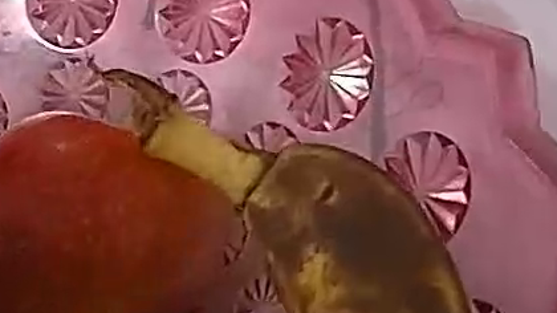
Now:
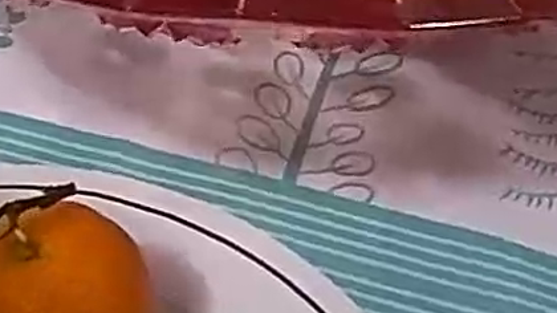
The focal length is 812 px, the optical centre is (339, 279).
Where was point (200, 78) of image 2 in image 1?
out of view
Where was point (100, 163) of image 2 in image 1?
out of view
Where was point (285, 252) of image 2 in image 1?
out of view
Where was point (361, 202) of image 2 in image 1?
out of view
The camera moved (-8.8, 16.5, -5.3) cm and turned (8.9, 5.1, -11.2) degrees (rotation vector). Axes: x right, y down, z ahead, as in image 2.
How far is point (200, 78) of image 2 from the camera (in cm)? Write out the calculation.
Same point in image 1: out of view, so can't triangulate
Depth by eye ≈ 21.0 cm
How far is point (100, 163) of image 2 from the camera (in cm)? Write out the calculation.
Same point in image 1: out of view, so can't triangulate
Depth by eye ≈ 19.0 cm
